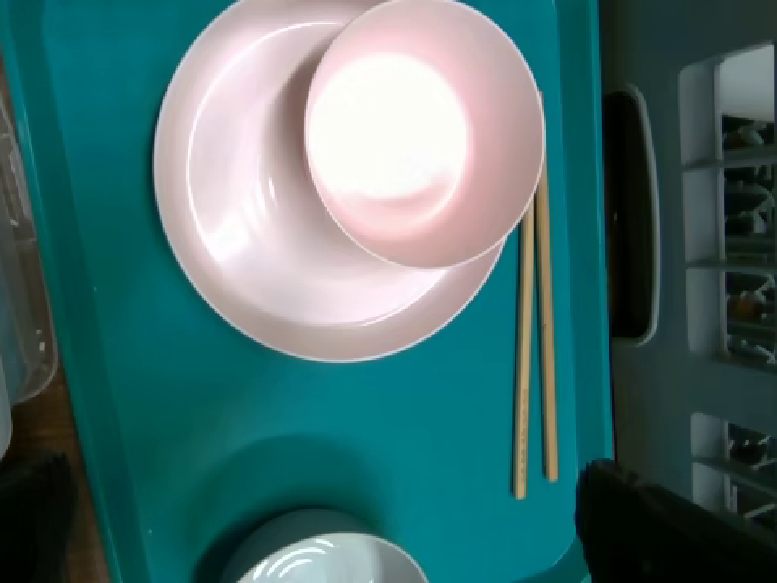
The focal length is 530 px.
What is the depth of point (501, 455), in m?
0.326
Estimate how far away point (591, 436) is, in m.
0.334
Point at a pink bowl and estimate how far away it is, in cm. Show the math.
Location: (426, 135)
Edges: (306, 134), (544, 134)
Span in the image = 544 - 306 = 238 px
True span ≈ 11.5 cm
Distance from the camera = focal length × true span / span in the image = 530 × 11.5 / 238 = 25.6 cm
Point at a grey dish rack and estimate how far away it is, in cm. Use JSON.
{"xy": [724, 183], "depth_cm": 26.8}
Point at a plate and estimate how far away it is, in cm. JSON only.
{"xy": [335, 306], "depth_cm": 27.8}
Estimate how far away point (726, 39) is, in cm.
24.4
